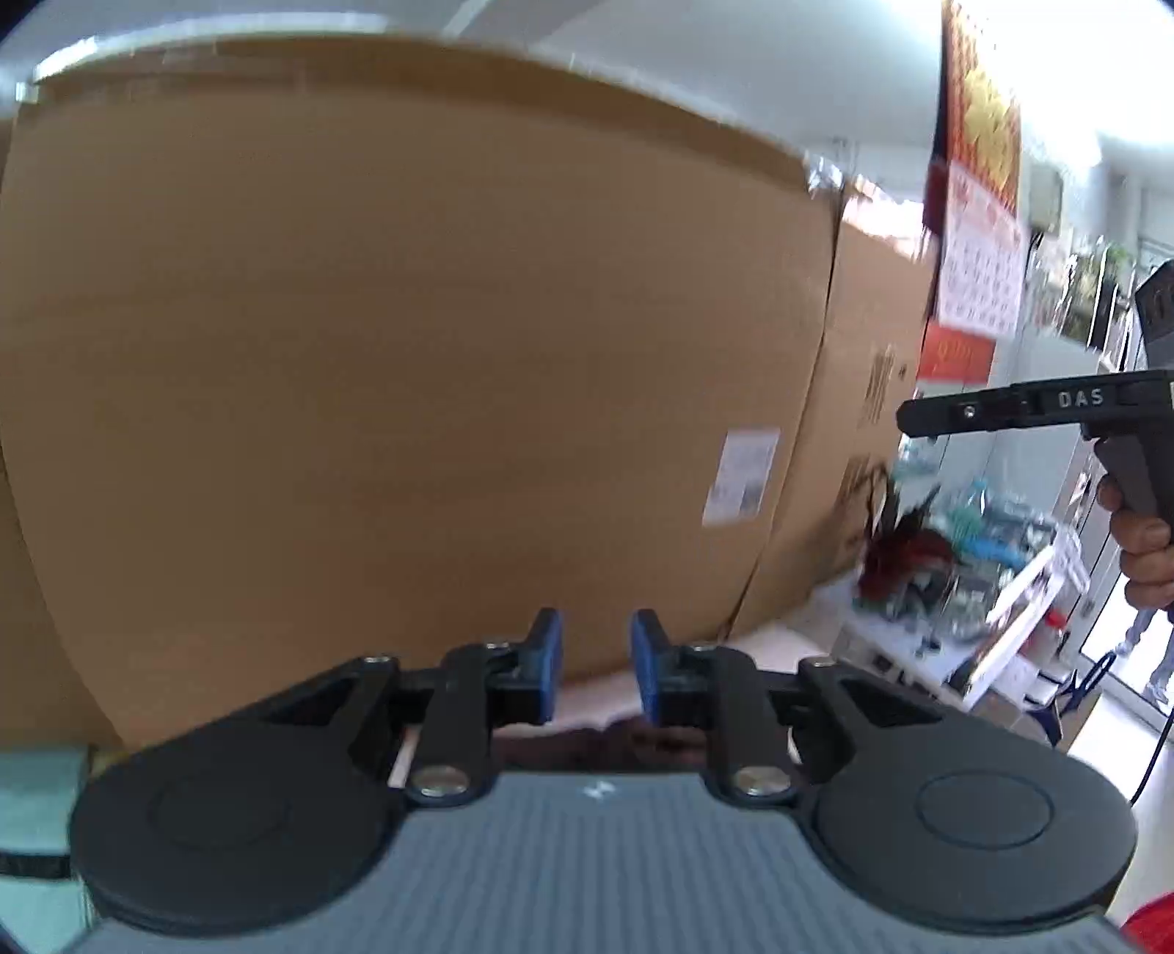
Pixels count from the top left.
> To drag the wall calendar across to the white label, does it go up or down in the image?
Down.
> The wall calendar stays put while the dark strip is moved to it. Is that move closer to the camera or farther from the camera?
Farther.
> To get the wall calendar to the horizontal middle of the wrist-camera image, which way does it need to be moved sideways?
Left.
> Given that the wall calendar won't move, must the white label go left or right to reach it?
Right.
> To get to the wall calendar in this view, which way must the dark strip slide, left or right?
Right.
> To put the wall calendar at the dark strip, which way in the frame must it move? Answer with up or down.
Down.
